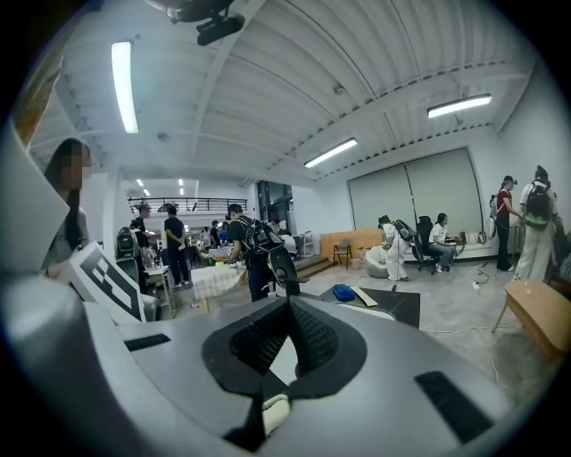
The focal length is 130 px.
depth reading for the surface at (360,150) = 3.07 meters.
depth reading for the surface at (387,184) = 3.36 meters.
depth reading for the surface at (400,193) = 3.12 meters.
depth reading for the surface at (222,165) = 2.85 meters.
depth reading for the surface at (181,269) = 2.70 meters.
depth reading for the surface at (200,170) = 2.66 meters.
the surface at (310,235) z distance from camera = 5.46 meters.
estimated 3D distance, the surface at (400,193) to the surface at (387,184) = 0.45 meters.
